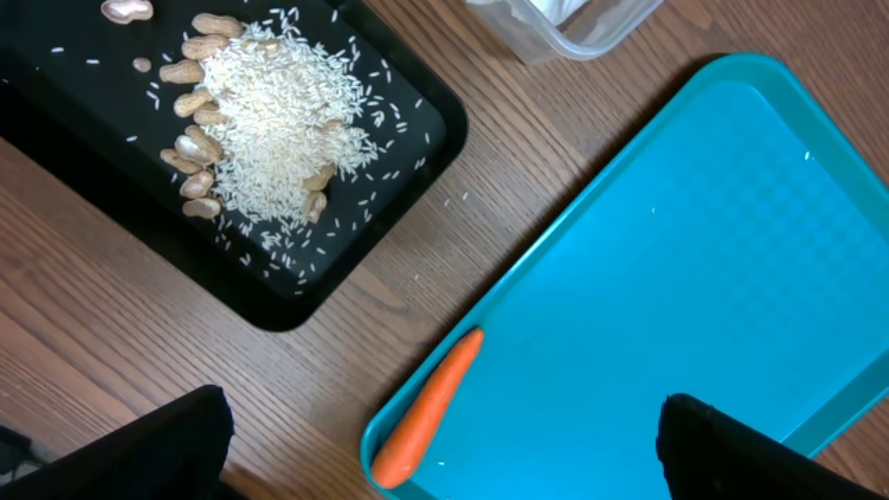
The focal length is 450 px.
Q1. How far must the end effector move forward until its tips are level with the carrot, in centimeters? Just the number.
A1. 15.3

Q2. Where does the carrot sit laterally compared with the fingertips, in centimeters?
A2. 3.3 to the left

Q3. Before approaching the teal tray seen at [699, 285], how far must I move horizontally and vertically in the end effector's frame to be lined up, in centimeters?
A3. 19.2 to the right; 10.1 down

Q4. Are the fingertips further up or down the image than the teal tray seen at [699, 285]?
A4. down

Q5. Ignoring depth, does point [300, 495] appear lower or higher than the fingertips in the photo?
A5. lower

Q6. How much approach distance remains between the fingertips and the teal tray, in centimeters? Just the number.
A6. 22.4

